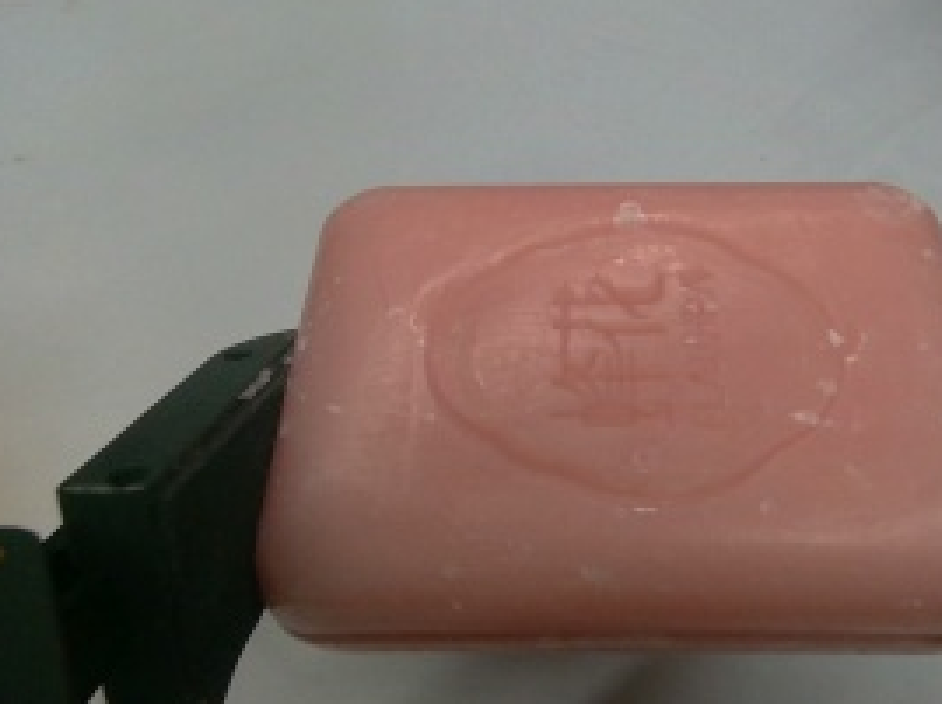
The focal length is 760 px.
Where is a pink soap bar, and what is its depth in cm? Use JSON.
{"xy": [639, 443], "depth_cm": 7.3}
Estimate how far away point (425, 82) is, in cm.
21.7
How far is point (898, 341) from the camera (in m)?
0.078
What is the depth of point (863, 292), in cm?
8.1
